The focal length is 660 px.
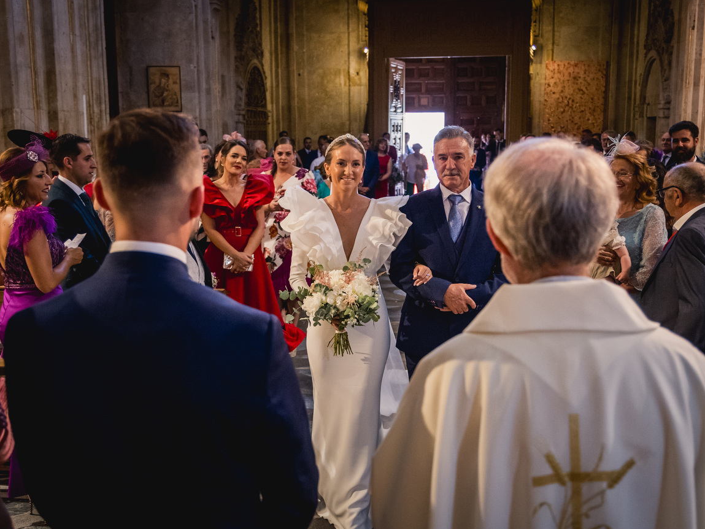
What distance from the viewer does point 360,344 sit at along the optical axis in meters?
3.32

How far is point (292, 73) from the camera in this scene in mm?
18703

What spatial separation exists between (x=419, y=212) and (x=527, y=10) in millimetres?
16146

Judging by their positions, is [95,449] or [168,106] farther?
[168,106]

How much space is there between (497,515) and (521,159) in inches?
27.1

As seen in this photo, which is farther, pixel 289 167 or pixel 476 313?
pixel 289 167

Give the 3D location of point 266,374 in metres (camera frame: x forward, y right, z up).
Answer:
(1.25, -0.16, -0.21)

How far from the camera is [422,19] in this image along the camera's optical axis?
17.8 metres

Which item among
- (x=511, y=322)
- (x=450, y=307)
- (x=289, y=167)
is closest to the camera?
(x=511, y=322)

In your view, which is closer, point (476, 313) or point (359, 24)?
point (476, 313)

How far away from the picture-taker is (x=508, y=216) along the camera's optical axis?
49.8 inches

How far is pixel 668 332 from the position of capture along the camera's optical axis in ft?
4.10

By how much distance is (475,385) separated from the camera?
4.12 ft

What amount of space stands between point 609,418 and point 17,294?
3.18 meters

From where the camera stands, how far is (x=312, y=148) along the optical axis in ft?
59.9

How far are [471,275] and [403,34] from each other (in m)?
16.1

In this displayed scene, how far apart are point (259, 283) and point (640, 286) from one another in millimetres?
2757

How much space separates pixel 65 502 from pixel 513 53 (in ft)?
59.8

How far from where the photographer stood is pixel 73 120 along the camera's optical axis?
8.45 metres

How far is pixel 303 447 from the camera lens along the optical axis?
1.34m

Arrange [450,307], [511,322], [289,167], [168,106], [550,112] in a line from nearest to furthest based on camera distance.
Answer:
[511,322] < [450,307] < [289,167] < [168,106] < [550,112]

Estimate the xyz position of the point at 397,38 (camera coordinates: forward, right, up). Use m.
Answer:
(18.02, 1.23, 6.18)

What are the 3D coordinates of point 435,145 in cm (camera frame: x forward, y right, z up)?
(339, 43, 61)
